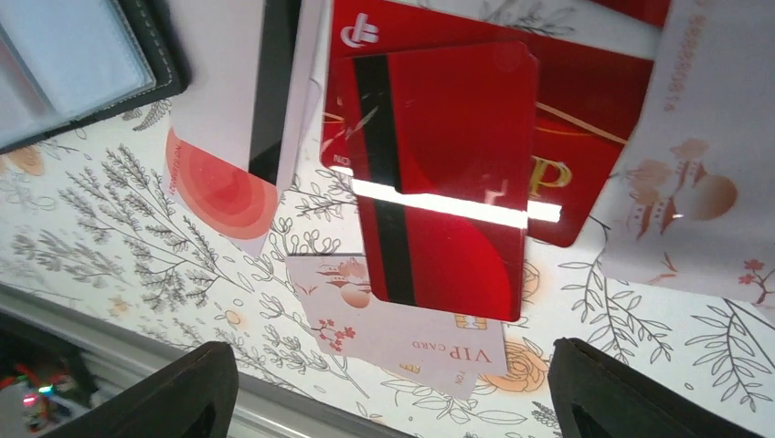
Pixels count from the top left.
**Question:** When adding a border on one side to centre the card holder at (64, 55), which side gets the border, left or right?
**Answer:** Left.

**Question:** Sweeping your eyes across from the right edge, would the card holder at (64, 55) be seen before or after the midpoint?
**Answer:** After.

